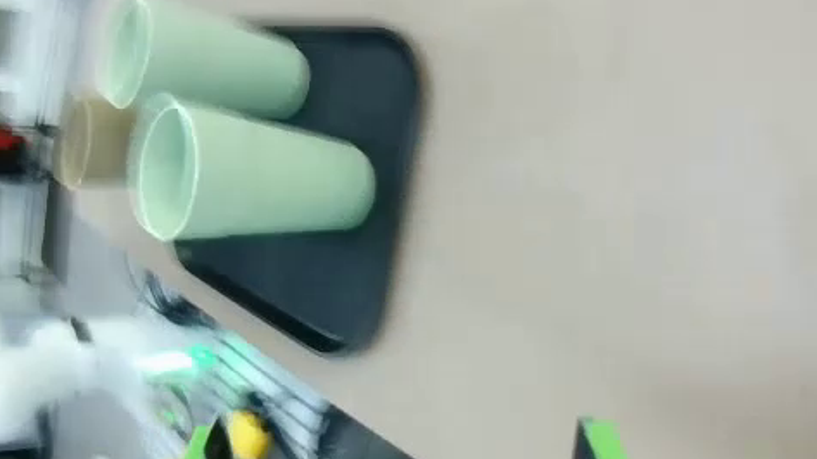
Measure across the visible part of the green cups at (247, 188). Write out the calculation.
Real span ≈ 7.9 cm
Edge pixels: (235, 235), (265, 121)
Span in pixels = √((265 − 235)² + (235 − 121)²) = 118 px
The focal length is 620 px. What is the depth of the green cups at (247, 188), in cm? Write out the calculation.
Distance = focal length × real span ÷ span in pixels = 620 × 7.9 ÷ 118 = 41.5 cm
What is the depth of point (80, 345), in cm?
82.8
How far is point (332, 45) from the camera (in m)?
0.503
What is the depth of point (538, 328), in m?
0.380
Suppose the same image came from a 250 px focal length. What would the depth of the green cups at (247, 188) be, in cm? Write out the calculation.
Distance = focal length × real span ÷ span in pixels = 250 × 7.9 ÷ 118 = 16.7 cm
